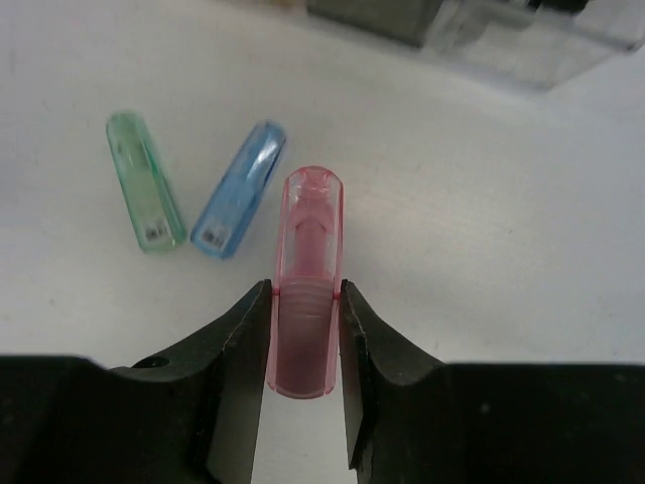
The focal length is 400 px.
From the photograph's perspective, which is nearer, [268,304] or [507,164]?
[268,304]

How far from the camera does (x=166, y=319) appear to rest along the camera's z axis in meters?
0.24

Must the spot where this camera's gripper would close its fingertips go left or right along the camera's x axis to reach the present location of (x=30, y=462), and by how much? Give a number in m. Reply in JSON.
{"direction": "left", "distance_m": 0.017}

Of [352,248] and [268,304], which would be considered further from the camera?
[352,248]

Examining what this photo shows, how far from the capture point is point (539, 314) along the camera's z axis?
23.7 centimetres

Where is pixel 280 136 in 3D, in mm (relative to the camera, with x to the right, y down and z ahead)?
(-24, -64, 228)

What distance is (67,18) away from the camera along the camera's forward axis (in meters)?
0.24

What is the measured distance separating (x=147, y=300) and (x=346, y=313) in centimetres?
17.6

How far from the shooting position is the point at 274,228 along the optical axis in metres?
0.24

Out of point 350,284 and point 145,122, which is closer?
point 350,284

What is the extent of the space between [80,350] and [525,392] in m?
0.28

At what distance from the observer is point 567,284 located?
9.27 inches

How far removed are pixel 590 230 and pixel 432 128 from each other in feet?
0.37

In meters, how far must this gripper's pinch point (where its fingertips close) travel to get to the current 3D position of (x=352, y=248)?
0.09

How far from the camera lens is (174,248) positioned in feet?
0.80

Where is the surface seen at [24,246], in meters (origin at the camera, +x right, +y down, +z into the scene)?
(-0.188, -0.001, 0.246)

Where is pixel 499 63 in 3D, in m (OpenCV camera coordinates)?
(0.103, -0.108, 0.228)

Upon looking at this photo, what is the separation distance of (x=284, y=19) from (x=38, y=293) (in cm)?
22.8

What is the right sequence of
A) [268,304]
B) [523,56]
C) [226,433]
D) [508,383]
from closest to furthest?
1. [508,383]
2. [226,433]
3. [268,304]
4. [523,56]

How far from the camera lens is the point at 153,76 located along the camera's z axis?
0.24 m

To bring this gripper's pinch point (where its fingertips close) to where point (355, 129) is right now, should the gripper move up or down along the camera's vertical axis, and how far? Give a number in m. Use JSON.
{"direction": "up", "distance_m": 0.087}

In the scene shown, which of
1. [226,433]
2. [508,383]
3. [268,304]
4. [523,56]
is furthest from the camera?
[523,56]

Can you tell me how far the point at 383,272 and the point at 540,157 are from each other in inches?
4.55

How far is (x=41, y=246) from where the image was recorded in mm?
245

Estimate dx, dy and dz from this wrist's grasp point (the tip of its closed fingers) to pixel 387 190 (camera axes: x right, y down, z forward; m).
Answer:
(0.045, -0.051, 0.087)

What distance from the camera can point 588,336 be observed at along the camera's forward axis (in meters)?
0.24

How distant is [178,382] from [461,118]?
0.746ft
